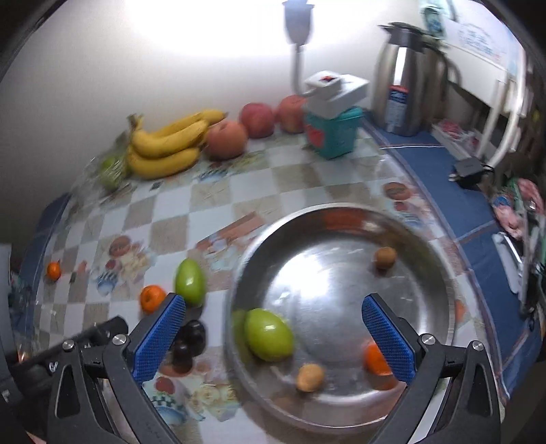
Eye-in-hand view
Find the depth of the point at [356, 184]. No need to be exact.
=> 29cm.
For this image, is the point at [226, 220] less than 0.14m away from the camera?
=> No.
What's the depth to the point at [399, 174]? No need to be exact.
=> 30cm.
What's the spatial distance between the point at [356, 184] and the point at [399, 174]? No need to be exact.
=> 9cm.
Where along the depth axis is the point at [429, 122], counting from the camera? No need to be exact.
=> 41cm.
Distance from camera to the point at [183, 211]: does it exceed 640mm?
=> No.
